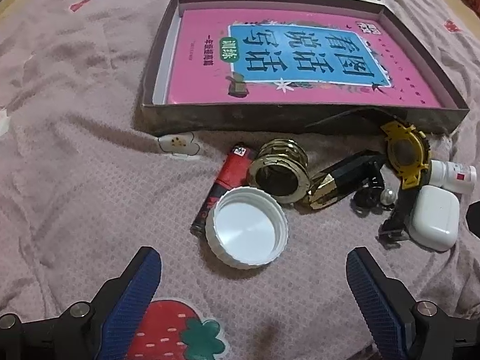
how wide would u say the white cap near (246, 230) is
Around 50 millimeters
